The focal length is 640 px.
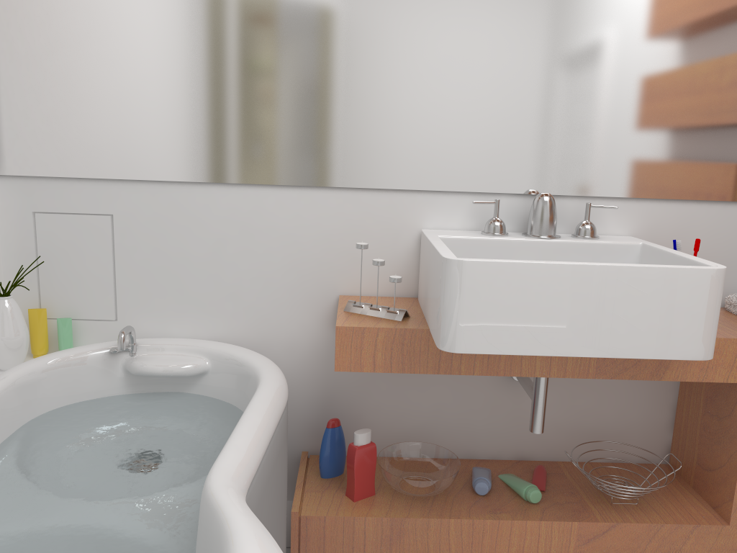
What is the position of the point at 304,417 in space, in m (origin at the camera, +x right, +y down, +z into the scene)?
(-0.21, 0.46, 2.07)

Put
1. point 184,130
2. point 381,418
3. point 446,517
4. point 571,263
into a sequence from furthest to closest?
point 381,418 > point 184,130 > point 446,517 > point 571,263

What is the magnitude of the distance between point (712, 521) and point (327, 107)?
161cm

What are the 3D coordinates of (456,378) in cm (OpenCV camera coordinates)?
(28, 33, 205)

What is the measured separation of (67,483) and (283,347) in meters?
0.78

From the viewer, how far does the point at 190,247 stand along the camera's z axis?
1954mm

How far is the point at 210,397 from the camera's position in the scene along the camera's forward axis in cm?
187

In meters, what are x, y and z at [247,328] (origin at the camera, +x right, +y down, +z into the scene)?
(-0.38, 0.16, 2.01)

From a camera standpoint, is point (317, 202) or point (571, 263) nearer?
point (571, 263)

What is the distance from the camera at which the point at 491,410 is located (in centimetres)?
208

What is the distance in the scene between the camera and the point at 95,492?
1.34 meters

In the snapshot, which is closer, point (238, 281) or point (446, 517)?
point (446, 517)

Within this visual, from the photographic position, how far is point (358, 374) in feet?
6.71

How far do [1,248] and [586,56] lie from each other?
1839 mm

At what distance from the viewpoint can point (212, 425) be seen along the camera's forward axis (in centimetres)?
167

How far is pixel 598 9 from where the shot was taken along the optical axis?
183cm

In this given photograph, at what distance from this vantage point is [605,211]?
1958mm

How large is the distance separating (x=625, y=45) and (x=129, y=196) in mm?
1530

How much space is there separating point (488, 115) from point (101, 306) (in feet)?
4.33

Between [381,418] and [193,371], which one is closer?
[193,371]

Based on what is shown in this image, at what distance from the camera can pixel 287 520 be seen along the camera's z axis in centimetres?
202

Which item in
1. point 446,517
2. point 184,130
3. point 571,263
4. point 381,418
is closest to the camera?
point 571,263

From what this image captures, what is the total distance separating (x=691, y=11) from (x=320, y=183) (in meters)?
1.18
